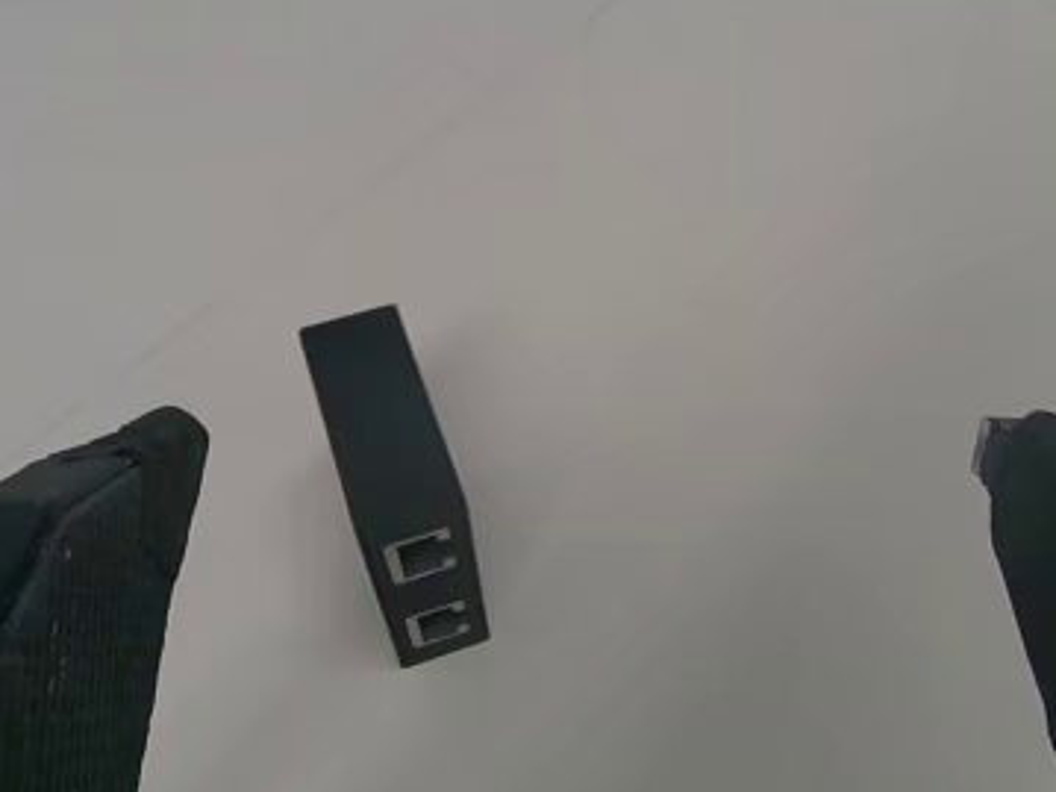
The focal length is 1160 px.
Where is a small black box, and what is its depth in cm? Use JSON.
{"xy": [398, 481], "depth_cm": 17.9}
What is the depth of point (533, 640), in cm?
19.8
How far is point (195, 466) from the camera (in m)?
0.100
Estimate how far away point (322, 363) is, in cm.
19.4
